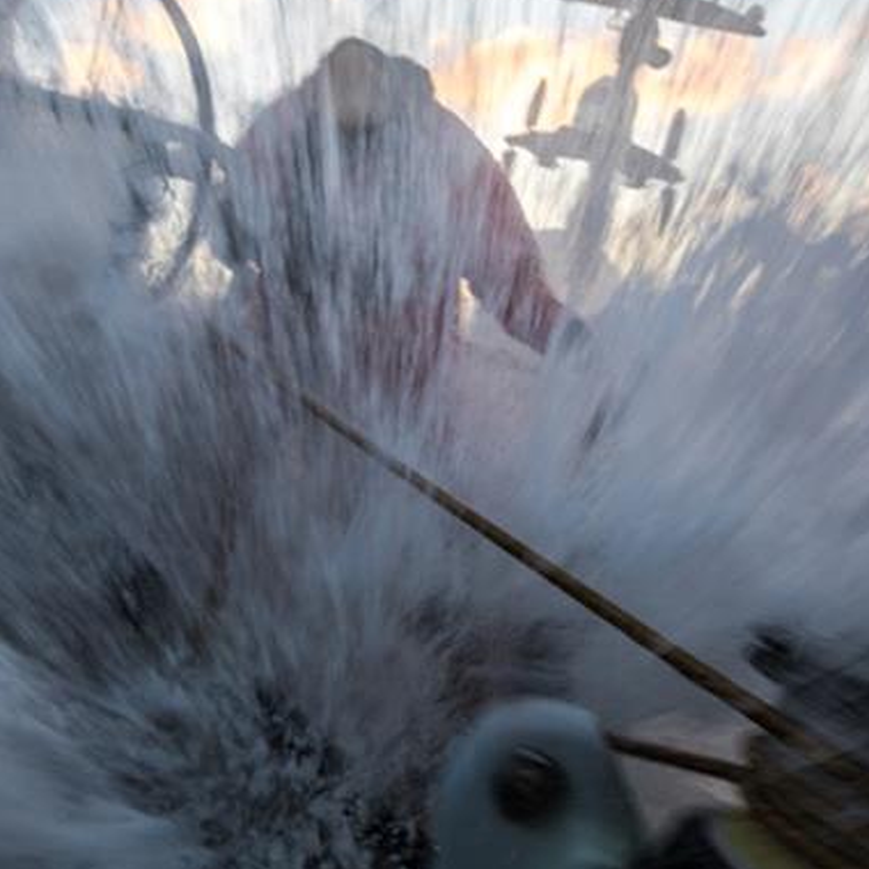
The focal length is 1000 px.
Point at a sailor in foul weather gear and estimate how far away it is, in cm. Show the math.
Pixel: (381, 228)
Endpoints: (303, 81), (450, 347)
Apparent size = sqrt((450 - 303)**2 + (347 - 81)**2) = 304 px
True size ~ 67.4 cm
Distance = focal length * true size / apparent size = 1000 * 67.4 / 304 = 221.7 cm
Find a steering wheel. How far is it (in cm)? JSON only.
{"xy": [129, 118], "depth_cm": 230.1}
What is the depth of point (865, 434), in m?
1.711
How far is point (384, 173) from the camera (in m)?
2.243
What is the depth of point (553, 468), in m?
1.786
